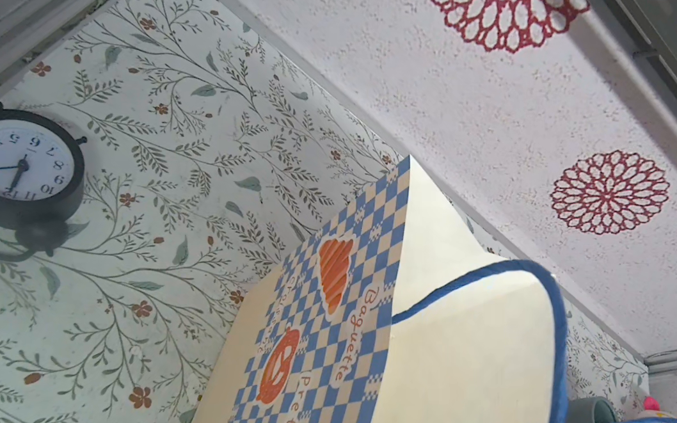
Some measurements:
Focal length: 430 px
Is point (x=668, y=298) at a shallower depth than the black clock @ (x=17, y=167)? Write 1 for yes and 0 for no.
0
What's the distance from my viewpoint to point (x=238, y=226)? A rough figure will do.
502 millimeters
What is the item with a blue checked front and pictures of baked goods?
A paper gift bag
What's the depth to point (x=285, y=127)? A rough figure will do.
594 millimeters
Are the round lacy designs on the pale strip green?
No, they're dark red
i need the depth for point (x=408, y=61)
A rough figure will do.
633 millimeters
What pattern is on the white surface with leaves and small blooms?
A floral print with vines
